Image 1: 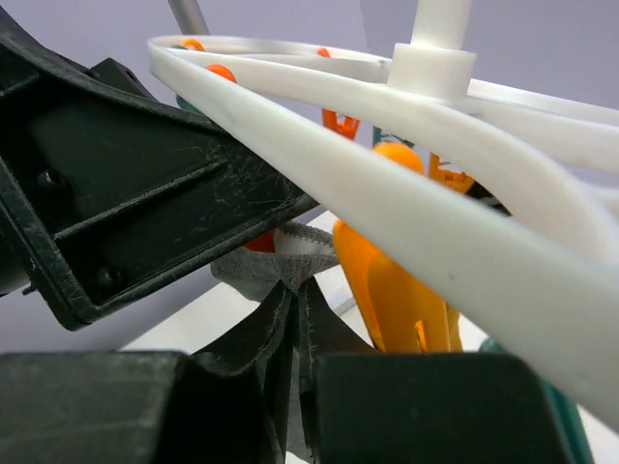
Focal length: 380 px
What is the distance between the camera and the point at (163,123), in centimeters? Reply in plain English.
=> Somewhere near 11 cm.
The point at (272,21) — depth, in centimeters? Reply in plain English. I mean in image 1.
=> 56 cm, roughly.
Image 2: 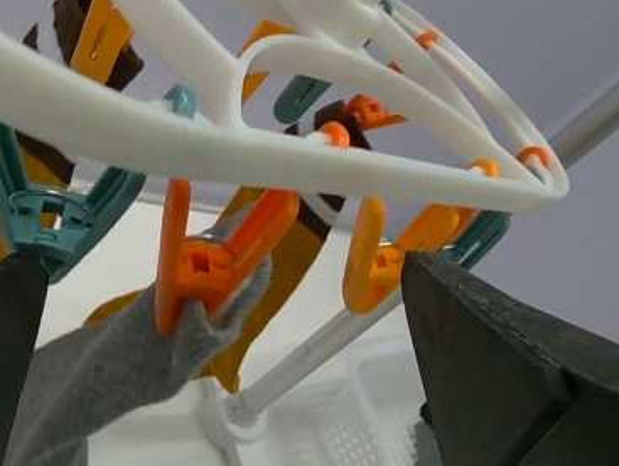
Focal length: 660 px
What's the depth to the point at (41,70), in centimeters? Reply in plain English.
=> Estimated at 8 cm.
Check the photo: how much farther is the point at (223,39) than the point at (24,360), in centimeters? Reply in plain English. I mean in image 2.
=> Something like 47 cm.
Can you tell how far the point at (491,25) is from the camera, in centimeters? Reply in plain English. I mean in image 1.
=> Its depth is about 45 cm.
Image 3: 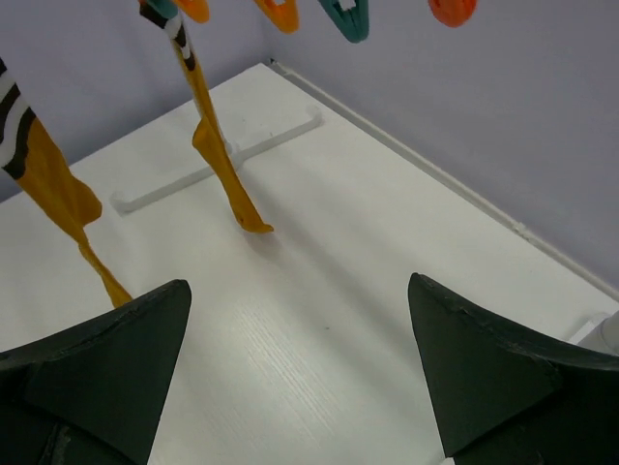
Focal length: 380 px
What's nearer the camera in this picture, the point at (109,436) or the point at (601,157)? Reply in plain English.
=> The point at (109,436) is closest.
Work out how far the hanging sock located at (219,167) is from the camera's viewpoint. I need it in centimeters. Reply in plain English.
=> Looks like 44 cm.
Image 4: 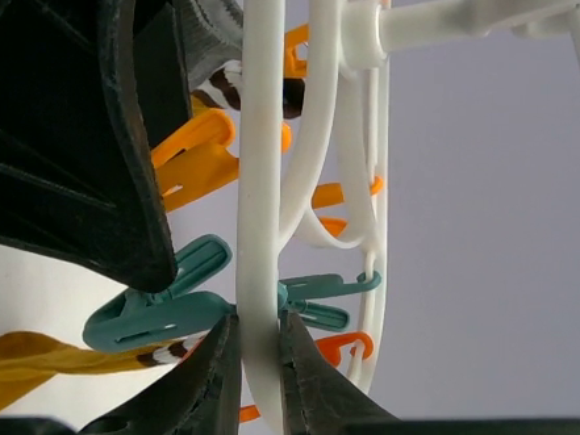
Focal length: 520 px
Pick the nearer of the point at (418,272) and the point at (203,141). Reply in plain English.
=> Looks like the point at (203,141).
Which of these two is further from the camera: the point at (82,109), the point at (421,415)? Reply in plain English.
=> The point at (421,415) is the farther one.
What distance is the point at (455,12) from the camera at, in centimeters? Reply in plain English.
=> Estimated at 18 cm.
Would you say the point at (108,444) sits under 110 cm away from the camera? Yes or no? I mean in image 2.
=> yes
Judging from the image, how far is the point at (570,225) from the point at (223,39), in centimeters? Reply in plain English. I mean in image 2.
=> My estimate is 52 cm.
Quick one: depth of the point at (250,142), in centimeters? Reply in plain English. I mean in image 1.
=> 10 cm from the camera.
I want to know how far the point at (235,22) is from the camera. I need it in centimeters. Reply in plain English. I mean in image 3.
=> The depth is 73 cm.
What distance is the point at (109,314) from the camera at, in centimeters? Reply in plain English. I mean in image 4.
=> The camera is 17 cm from the point at (109,314).
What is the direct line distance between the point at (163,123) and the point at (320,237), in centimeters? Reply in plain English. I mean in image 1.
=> approx 6 cm
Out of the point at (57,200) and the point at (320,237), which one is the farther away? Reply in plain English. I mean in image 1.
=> The more distant is the point at (320,237).
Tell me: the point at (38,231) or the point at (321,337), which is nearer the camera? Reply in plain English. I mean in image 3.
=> The point at (321,337) is closest.
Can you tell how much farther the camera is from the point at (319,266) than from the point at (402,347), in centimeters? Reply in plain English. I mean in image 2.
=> by 17 cm
